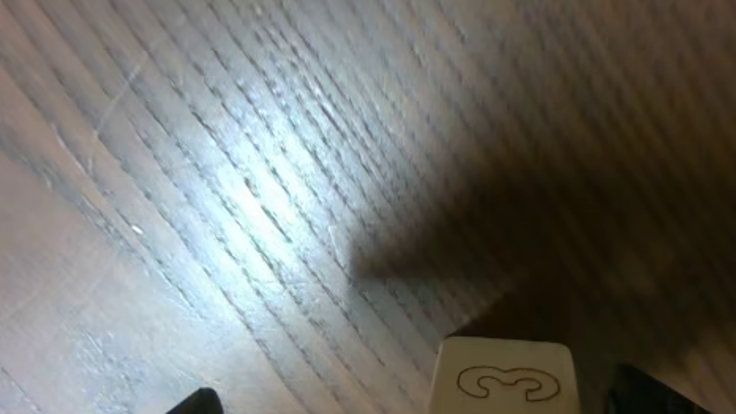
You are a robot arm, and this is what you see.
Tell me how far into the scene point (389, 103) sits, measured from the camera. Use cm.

10.4

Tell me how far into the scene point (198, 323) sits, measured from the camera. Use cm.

13.6

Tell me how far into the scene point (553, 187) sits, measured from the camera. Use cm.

10.1

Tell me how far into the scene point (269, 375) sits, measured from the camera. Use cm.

13.6

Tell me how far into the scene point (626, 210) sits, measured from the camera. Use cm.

9.8

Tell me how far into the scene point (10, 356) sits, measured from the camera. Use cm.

16.0

